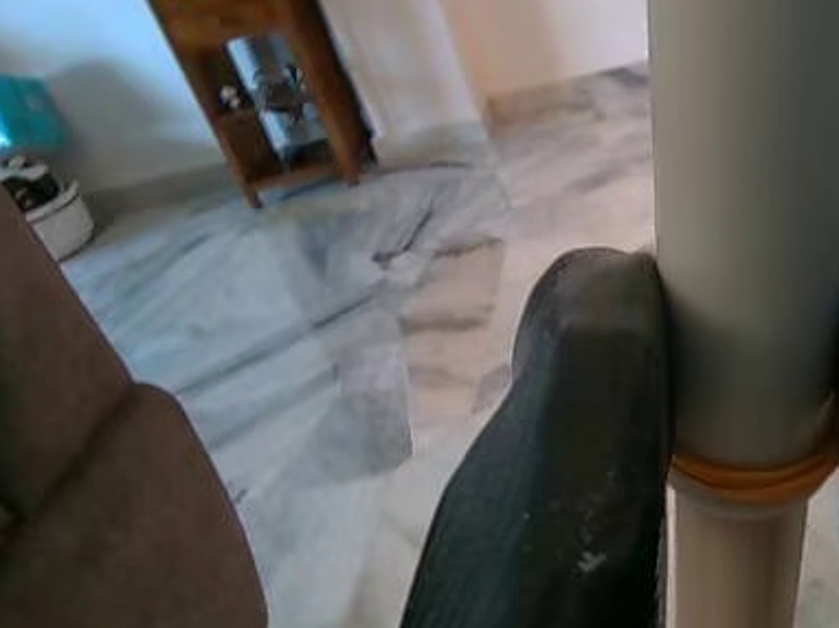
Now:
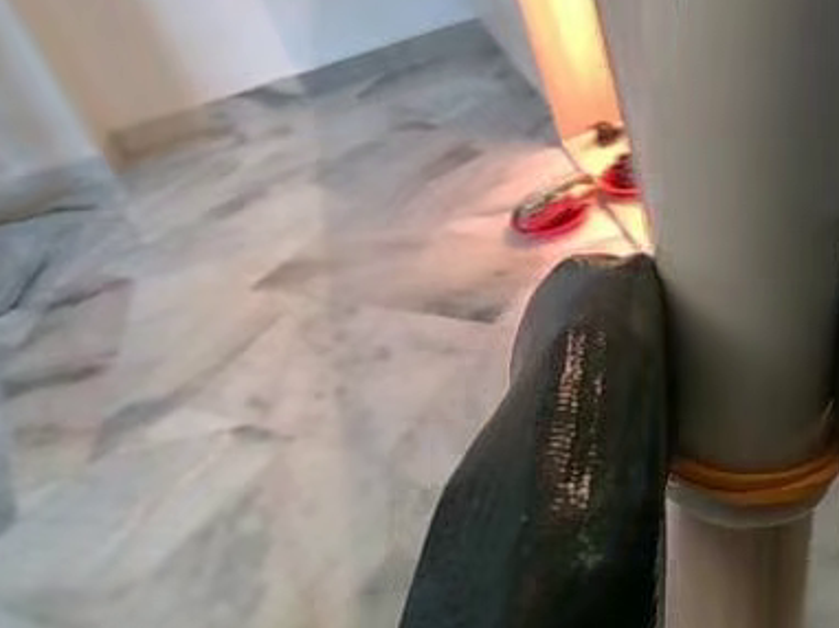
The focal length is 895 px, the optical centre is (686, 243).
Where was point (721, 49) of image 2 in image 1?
moved
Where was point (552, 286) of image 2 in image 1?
on the gripper
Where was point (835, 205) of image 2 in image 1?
on the gripper
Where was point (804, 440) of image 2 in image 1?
on the gripper
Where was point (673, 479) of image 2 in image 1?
on the gripper
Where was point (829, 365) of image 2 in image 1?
on the gripper
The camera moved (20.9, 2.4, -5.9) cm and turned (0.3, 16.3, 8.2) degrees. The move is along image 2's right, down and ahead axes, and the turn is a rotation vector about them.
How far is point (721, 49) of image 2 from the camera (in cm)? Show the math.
Match in image 1: it moved, so can't triangulate
Depth ≈ 7.3 cm
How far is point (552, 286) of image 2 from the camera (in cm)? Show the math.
Match in image 1: it moves with the camera, so can't triangulate
Depth ≈ 9.5 cm
